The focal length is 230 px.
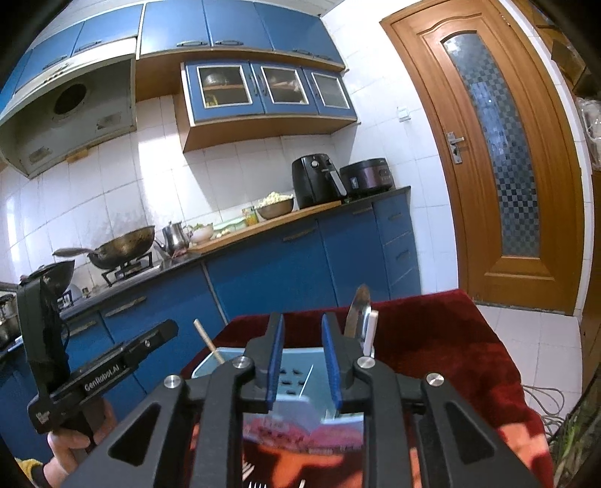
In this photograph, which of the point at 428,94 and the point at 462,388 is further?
the point at 428,94

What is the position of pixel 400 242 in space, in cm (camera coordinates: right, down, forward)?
(59.1, -10.6, 127.6)

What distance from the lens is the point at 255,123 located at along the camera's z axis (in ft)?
3.318

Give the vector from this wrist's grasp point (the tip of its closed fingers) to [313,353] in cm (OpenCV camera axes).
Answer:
(1.1, 5.7, 9.0)

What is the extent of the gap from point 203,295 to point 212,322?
0.092 m

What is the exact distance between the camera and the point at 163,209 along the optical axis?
997 millimetres

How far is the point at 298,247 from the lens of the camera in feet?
2.839

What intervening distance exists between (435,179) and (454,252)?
457 millimetres

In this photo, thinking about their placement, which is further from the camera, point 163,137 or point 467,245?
point 467,245

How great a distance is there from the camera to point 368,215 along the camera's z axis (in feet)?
3.583

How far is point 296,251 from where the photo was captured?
86.1 cm

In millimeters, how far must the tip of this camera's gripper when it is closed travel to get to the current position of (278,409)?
102

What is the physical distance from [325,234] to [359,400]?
89.1cm

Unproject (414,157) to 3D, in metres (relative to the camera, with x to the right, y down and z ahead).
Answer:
(0.685, -0.622, 1.174)

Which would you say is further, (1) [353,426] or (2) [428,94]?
(2) [428,94]

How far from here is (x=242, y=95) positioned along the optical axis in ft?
2.892

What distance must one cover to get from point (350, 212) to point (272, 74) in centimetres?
89.1

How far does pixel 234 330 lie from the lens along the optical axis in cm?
53.5

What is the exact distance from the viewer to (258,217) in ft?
4.088

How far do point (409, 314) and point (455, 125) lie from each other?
116.1 centimetres

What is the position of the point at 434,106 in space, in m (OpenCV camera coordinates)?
(0.748, -0.871, 0.918)

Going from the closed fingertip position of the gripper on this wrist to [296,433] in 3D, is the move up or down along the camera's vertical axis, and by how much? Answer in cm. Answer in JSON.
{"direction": "down", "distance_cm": 13.3}

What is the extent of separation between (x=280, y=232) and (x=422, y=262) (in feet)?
3.514

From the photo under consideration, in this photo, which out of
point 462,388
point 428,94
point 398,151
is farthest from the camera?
point 398,151

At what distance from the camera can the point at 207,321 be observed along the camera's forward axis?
2.220ft

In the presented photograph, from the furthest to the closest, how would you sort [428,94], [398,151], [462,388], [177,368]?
[398,151] > [428,94] > [177,368] > [462,388]

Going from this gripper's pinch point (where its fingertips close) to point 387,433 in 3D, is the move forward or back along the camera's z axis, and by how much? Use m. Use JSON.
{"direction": "back", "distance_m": 0.083}
